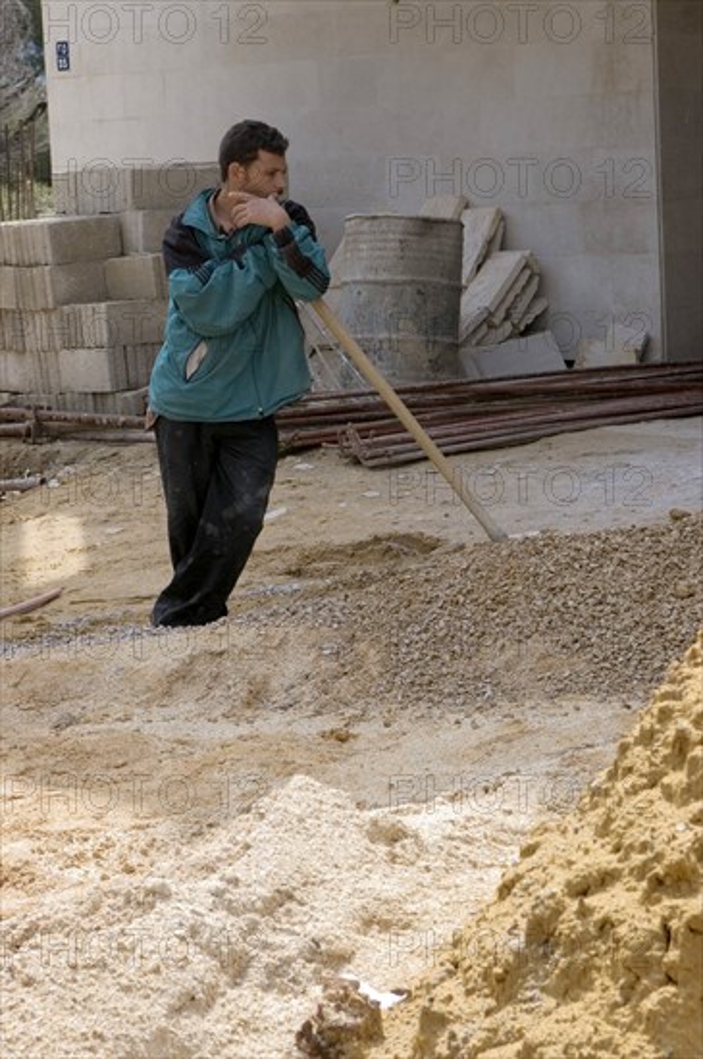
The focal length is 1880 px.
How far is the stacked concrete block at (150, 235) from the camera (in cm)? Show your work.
Edges: (118, 217), (173, 217)
Physical size ≈ 36.0 cm
Size in the image = 173 − 118 = 55 px
Depth = focal length × physical size ÷ size in the image = 1880 × 36.0 ÷ 55 = 1230.5 cm
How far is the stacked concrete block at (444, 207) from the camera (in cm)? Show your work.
Edges: (422, 205), (467, 208)
Physical size ≈ 33.6 cm
Size in the image = √((467 − 422)² + (208 − 205)²) = 45 px
Depth = focal length × physical size ÷ size in the image = 1880 × 33.6 ÷ 45 = 1403.7 cm
